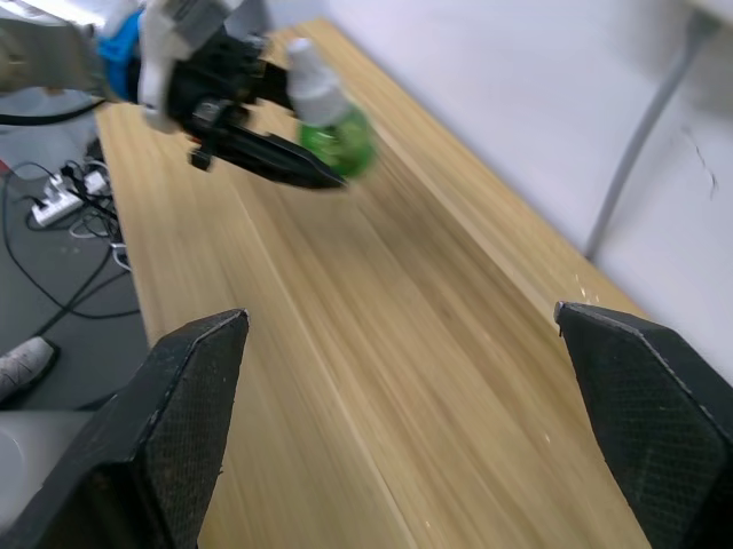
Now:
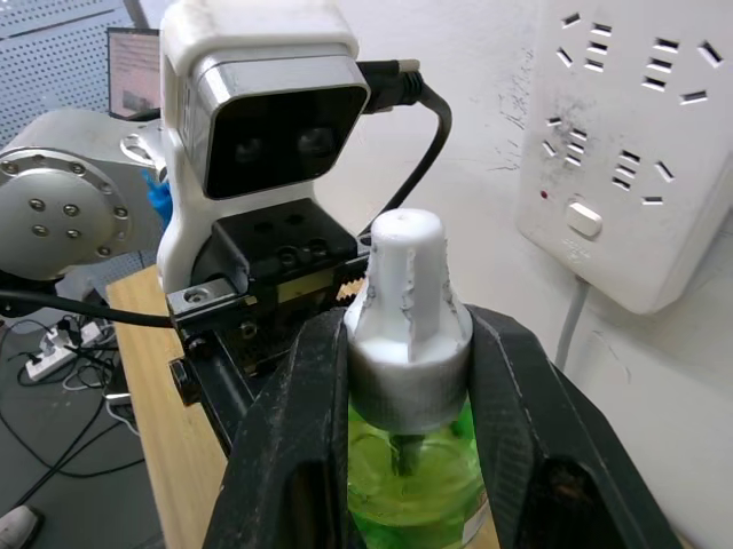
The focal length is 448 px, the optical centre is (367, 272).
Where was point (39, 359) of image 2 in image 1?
[45, 205]
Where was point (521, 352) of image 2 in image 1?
on the gripper
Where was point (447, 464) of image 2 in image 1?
moved
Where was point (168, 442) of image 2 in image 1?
[159, 260]
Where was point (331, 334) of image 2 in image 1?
on the gripper
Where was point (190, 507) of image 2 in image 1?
[179, 321]
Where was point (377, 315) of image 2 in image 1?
moved
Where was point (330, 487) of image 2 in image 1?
on the gripper
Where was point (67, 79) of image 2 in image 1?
out of view
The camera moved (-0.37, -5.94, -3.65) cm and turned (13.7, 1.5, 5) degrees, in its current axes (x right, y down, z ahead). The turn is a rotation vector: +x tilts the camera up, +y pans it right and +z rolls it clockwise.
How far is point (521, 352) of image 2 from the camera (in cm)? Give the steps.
In image 1: it moves with the camera, so can't triangulate
Estimated depth ≈ 7.4 cm
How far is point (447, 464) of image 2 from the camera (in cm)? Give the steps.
In image 1: it moved, so can't triangulate
Estimated depth ≈ 10.6 cm
